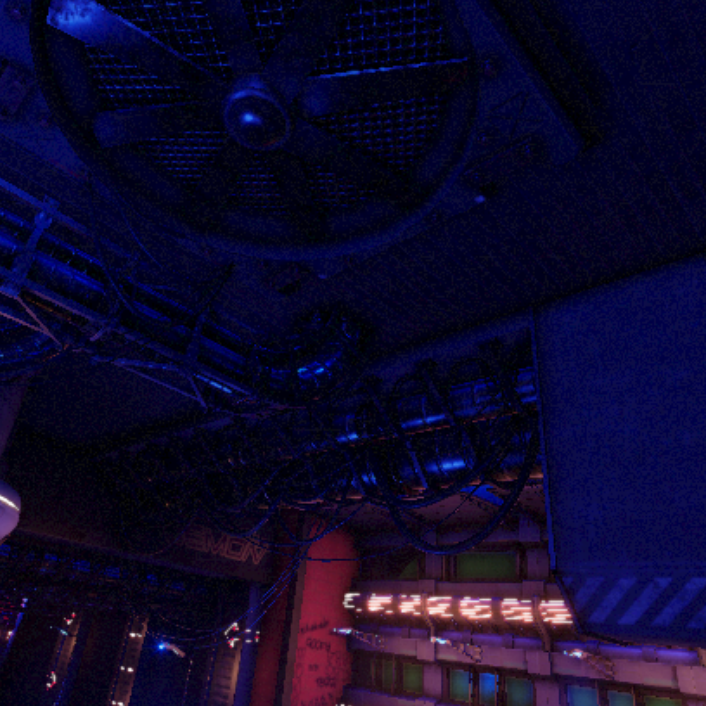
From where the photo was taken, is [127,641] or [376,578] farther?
[127,641]

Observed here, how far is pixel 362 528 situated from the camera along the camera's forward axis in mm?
29151

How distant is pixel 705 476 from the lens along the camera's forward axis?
25.2 ft

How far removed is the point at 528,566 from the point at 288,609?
35.2ft

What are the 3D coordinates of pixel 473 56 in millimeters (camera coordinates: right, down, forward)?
(1148, -2892, 5424)

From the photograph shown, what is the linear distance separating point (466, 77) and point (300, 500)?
13.5m

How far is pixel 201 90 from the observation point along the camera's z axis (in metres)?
5.73

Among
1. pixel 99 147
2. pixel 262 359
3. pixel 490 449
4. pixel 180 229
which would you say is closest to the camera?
pixel 99 147

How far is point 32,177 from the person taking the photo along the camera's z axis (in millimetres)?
8419

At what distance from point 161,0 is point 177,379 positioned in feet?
35.9

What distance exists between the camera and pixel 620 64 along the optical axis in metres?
6.31

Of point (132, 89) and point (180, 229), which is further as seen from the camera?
point (180, 229)

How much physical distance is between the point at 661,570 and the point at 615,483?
4.04ft

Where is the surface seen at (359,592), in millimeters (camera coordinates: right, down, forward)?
(190, 11976, 28152)

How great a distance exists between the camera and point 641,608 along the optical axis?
312 inches

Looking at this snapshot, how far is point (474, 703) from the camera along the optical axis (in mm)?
22915

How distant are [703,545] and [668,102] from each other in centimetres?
543

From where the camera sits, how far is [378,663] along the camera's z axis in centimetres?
2640

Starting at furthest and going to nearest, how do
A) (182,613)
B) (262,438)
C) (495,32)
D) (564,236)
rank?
(182,613), (262,438), (564,236), (495,32)

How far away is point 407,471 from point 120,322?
338 inches

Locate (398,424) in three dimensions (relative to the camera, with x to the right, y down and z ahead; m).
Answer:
(1.02, 1.67, 13.16)

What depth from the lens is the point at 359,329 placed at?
11.4 m

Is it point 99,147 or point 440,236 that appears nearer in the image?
point 99,147
